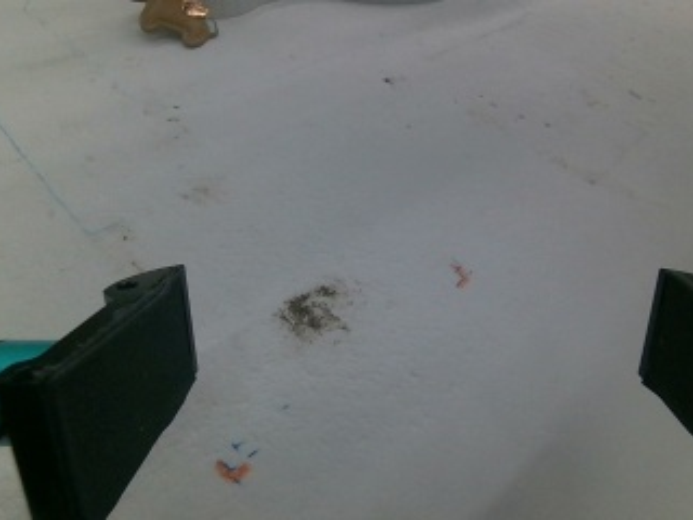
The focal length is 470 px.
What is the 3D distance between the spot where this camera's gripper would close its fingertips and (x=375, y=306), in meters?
0.05

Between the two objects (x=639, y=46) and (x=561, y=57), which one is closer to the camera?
(x=561, y=57)

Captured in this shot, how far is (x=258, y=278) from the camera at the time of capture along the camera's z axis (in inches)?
6.65

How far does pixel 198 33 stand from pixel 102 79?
0.200 feet

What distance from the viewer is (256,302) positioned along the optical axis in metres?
0.16

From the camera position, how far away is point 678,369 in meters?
0.08

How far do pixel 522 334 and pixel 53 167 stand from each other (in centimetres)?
19.8

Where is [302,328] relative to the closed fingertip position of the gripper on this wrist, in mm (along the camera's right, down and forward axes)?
(-30, 15, 43)

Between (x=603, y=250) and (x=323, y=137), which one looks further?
(x=323, y=137)

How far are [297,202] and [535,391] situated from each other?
11.5 cm

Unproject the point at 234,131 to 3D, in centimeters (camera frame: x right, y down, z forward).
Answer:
(-5.3, -6.1, 22.5)

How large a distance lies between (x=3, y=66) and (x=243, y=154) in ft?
0.48

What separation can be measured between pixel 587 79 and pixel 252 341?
0.26 meters

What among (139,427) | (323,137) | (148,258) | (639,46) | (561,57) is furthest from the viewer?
(639,46)

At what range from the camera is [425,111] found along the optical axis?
246 millimetres

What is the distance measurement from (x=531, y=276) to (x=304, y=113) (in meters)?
0.14

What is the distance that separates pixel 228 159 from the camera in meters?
0.21

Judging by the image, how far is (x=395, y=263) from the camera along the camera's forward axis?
0.18 m

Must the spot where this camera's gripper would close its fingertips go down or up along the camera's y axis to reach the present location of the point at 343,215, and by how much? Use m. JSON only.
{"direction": "up", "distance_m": 0.026}

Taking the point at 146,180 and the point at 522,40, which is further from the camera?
the point at 522,40

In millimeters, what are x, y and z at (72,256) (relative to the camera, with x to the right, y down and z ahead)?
(-97, -1, 171)

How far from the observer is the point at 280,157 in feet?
0.70

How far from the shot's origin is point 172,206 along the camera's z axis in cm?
19.0

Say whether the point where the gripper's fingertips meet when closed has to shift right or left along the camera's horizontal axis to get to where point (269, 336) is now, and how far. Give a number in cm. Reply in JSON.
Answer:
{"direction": "left", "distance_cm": 4.0}

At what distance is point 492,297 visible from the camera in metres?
0.17

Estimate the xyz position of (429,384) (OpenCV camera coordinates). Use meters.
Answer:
(0.026, 0.039, 0.145)

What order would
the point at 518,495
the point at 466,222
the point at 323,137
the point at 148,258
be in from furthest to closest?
the point at 323,137 → the point at 466,222 → the point at 148,258 → the point at 518,495
